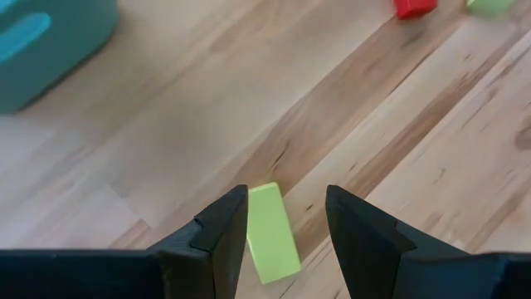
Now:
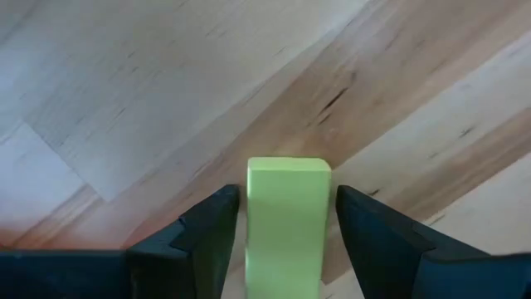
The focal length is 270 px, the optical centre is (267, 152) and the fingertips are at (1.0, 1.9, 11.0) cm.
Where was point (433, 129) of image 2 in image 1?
[335, 167]
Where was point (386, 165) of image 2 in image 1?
[312, 190]
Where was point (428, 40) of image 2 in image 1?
[331, 113]
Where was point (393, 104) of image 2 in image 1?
[312, 154]
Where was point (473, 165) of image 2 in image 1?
[359, 186]
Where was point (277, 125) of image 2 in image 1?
[251, 173]
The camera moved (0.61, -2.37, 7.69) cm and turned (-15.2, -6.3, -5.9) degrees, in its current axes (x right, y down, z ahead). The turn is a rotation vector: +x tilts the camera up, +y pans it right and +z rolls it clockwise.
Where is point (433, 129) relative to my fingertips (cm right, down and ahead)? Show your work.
Same point in image 1: (335, 167)
Lens distortion: small
Corrected for the turn = (335, 167) rotated by (15.2, 6.3, 5.9) degrees = (371, 103)
Parallax in x = 371 − 433 = -62 px
Pixels from centre = 371 − 267 = 104 px
Depth = (focal length × move right − pixels from centre × move ahead) ÷ parallax = (270 × 0.61 − 104 × 7.69) ÷ (-62) = (164.7 − 799.76) ÷ (-62) = -635.06 ÷ (-62) = 10.2 cm
Right of the camera = (x − centre x) × depth ÷ focal length = (433 − 267) × 10.2 ÷ 270 = 6.3 cm
Down from the camera = (y − centre y) × depth ÷ focal length = (129 − 152) × 10.2 ÷ 270 = -0.9 cm
From the fingertips = (right, down, depth) − fingertips = (6.3, -0.9, 10.2) − (1.0, 1.9, 11.0) = (5.3, -2.8, -0.8) cm
Between the fingers? no
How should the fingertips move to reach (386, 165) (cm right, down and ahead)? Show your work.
Same point in image 1: (312, 190)
Lens distortion: small
Corrected for the turn = (312, 190) rotated by (15.2, 6.3, 5.9) degrees = (343, 124)
Parallax in x = 343 − 386 = -43 px
Pixels from centre = 343 − 267 = 76 px
Depth = (focal length × move right − pixels from centre × move ahead) ÷ parallax = (270 × 0.61 − 76 × 7.69) ÷ (-43) = (164.7 − 584.44) ÷ (-43) = -419.74 ÷ (-43) = 9.8 cm
Right of the camera = (x − centre x) × depth ÷ focal length = (386 − 267) × 9.8 ÷ 270 = 4.3 cm
Down from the camera = (y − centre y) × depth ÷ focal length = (165 − 152) × 9.8 ÷ 270 = 0.5 cm
From the fingertips = (right, down, depth) − fingertips = (4.3, 0.5, 9.8) − (1.0, 1.9, 11.0) = (3.3, -1.4, -1.2) cm
Between the fingers? maybe
